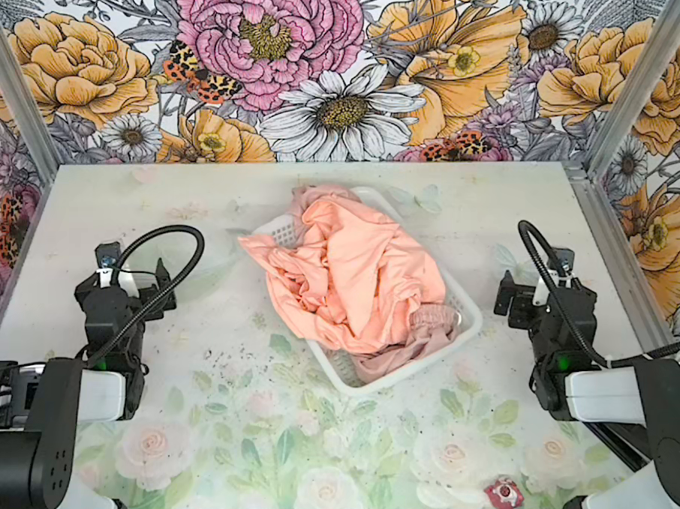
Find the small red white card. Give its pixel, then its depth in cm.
(504, 495), 76.4 cm
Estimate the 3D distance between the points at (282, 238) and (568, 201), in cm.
61.5
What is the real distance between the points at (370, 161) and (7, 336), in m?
0.798
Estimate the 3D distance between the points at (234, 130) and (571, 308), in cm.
74.4
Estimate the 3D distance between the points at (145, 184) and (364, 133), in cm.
48.4
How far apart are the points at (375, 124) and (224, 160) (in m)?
0.341
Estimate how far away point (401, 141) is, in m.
1.242
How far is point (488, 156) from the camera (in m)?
1.278
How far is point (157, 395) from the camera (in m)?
0.921
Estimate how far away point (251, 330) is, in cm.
99.2
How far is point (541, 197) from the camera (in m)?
1.189
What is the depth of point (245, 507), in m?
0.812
